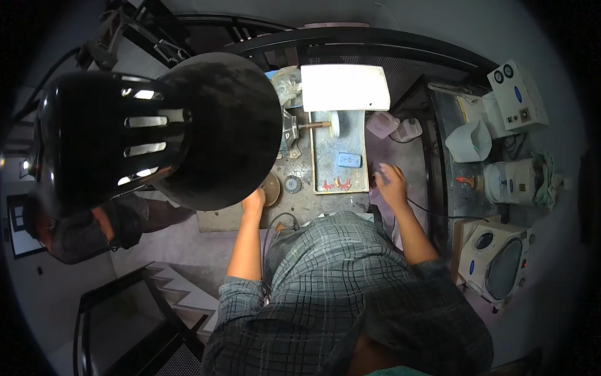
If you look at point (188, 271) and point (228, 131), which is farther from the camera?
point (188, 271)

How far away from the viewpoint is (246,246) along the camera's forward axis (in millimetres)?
463

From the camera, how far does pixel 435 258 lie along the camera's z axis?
383 mm

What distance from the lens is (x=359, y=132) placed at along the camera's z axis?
0.67 meters

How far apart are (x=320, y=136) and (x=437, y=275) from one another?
580 millimetres

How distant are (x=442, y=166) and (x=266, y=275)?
0.80 metres

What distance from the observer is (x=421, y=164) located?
126.5 centimetres

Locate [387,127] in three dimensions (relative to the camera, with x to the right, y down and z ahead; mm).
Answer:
(586, -411, 1167)

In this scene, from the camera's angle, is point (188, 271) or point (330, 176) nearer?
point (330, 176)

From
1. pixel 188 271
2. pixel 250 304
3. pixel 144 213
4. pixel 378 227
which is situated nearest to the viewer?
pixel 250 304

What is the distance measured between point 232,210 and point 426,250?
0.68m

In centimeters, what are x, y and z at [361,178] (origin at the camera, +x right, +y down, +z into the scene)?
(22.1, -3.5, 68.0)

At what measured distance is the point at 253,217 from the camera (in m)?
0.51

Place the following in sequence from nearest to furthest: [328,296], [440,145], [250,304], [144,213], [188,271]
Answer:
[328,296] < [250,304] < [440,145] < [144,213] < [188,271]

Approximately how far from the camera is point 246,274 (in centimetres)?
42.1

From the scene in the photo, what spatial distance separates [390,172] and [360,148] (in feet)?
0.60

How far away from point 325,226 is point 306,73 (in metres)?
0.35

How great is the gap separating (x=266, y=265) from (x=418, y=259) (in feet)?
1.29

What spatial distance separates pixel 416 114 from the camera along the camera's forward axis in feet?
3.92

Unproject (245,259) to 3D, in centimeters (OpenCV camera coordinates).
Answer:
(-13.6, 17.6, 44.6)

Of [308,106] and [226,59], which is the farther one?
[308,106]

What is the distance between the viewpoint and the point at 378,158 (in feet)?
4.90

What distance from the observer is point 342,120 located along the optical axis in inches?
26.43
